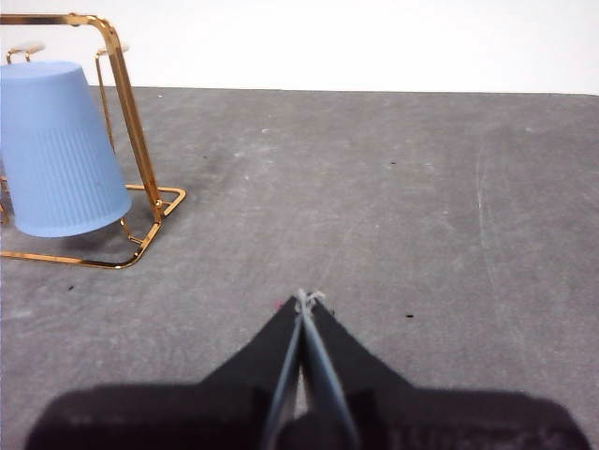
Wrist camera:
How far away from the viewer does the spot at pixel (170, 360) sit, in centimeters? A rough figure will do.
approximately 26 cm
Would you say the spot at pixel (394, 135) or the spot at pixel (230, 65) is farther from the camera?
the spot at pixel (230, 65)
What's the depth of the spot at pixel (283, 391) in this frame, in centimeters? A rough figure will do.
approximately 9 cm
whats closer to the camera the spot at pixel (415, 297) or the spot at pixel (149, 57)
the spot at pixel (415, 297)
